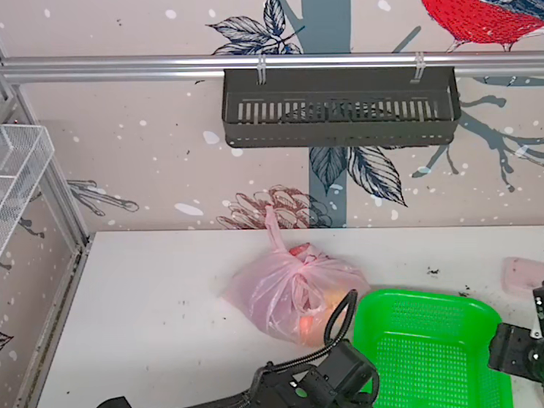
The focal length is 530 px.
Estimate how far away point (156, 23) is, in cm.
93.2
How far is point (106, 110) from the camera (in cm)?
106.8
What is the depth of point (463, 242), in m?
1.278
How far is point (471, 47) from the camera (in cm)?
96.8
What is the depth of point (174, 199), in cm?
122.7
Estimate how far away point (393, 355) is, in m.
1.032
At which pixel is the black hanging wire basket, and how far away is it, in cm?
(262, 107), 97.4 cm
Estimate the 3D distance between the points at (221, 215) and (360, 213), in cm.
32.9
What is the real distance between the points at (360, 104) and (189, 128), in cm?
35.5
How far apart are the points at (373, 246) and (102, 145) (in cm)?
63.8
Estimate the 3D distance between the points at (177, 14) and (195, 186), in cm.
37.4
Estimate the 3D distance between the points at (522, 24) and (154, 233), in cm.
88.9
